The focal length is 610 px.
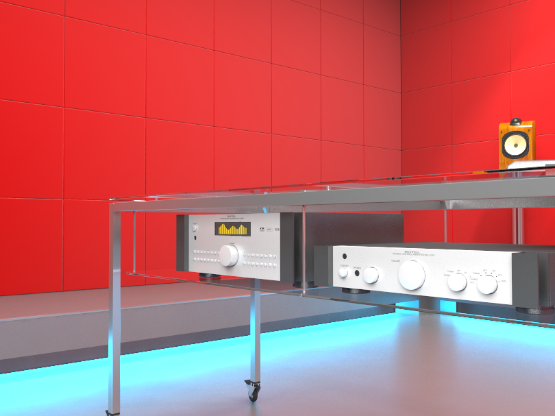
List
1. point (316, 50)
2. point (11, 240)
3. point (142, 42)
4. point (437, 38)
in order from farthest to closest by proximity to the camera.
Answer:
1. point (437, 38)
2. point (316, 50)
3. point (142, 42)
4. point (11, 240)

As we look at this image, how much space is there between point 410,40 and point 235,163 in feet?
7.11

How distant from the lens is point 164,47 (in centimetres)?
373

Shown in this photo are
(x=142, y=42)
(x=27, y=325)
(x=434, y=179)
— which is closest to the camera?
(x=434, y=179)

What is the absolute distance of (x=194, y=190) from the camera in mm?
3856

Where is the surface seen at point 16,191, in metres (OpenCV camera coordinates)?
(-1.35, -0.08, 3.12)

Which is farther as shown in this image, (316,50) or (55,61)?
(316,50)

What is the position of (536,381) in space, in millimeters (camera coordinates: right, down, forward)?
(1008, 675, 2374)

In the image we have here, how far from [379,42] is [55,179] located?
9.98 feet

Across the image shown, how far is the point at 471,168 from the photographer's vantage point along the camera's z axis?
4785mm

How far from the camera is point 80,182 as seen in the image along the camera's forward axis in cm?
335

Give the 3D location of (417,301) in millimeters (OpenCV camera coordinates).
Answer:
(243, 161, 1053)

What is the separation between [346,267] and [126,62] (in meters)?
2.81

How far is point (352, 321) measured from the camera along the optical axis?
3844mm

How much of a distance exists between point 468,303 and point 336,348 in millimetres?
2042

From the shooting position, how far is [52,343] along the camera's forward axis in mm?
2427

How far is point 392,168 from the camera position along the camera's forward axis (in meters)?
5.20

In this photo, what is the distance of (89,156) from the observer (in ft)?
11.1

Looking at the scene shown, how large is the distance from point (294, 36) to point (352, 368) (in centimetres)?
271

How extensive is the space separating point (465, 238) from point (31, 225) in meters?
3.23

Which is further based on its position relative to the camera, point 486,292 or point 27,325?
point 27,325

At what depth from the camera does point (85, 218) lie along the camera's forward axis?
133 inches

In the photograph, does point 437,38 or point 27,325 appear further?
point 437,38
